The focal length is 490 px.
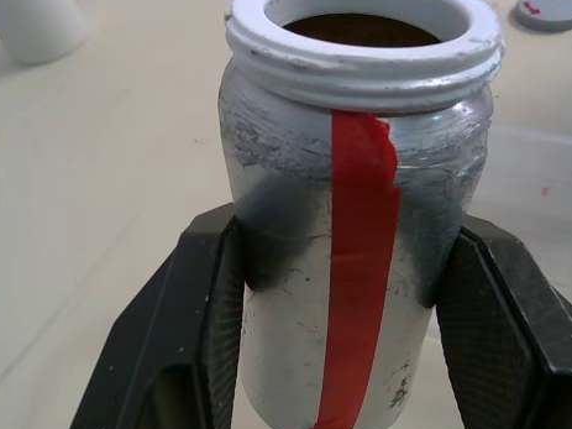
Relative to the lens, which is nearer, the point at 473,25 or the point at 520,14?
the point at 473,25

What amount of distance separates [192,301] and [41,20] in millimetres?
435

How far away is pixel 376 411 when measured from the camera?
0.335 ft

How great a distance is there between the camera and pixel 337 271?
0.075 metres

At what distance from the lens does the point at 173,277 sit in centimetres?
7.2

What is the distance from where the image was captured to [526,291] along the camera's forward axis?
0.218 feet

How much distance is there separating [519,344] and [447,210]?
0.021m

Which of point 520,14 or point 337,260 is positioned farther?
point 520,14

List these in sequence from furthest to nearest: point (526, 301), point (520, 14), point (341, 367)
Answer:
1. point (520, 14)
2. point (341, 367)
3. point (526, 301)

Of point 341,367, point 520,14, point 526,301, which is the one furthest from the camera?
point 520,14

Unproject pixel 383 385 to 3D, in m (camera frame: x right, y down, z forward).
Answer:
(0.019, 0.034, 0.097)

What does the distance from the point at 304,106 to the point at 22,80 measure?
0.473 metres

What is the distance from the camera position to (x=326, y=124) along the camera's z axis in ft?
0.204

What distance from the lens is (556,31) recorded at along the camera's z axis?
0.352 meters

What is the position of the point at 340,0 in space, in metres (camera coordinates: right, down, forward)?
(0.009, -0.036, 0.079)

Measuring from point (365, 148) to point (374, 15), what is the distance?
0.102 feet

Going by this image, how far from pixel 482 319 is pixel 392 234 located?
0.019 m

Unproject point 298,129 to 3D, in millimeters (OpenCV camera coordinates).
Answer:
(2, -11, 64)

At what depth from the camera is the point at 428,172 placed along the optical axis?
0.213 feet

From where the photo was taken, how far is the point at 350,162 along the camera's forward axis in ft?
0.207

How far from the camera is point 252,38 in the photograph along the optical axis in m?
0.063

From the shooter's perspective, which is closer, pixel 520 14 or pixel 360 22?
pixel 360 22

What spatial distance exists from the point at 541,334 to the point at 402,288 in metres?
0.023
